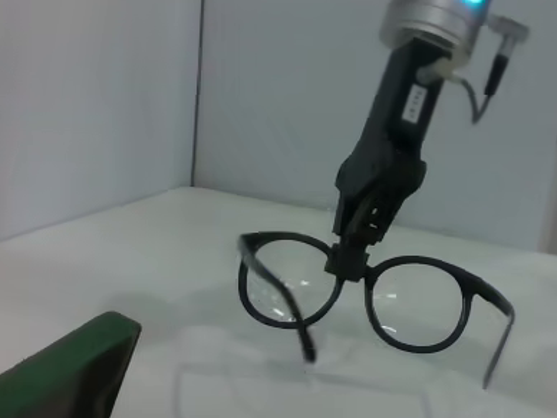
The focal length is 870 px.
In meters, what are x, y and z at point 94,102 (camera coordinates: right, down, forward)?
(-0.166, -0.096, 0.802)

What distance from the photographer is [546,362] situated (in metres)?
0.58

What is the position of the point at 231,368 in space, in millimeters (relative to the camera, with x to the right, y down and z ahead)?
(-28, 96, 522)

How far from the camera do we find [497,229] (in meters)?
0.88

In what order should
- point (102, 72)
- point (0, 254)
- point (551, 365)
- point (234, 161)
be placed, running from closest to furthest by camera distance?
1. point (551, 365)
2. point (0, 254)
3. point (102, 72)
4. point (234, 161)

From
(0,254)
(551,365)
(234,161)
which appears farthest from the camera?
(234,161)

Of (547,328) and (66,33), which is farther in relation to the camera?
(66,33)

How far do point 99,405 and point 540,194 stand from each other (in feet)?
1.93

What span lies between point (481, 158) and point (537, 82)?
8.9 centimetres

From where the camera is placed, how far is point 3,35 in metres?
0.68

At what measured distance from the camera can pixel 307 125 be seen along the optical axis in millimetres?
939

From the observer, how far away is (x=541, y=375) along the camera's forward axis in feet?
1.82

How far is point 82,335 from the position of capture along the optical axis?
0.35 m

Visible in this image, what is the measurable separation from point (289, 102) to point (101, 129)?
0.716 ft

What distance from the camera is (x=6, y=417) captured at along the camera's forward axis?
0.965 feet

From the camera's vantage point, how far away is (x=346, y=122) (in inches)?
36.26

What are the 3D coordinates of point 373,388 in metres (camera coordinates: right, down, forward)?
(0.057, 0.107, 0.513)

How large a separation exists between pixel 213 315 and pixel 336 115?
374mm

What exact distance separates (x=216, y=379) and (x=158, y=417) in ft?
0.19

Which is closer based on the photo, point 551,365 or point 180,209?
point 551,365

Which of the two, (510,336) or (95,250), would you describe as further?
(95,250)

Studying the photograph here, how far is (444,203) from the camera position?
89.3 centimetres

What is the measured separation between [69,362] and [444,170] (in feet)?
2.02
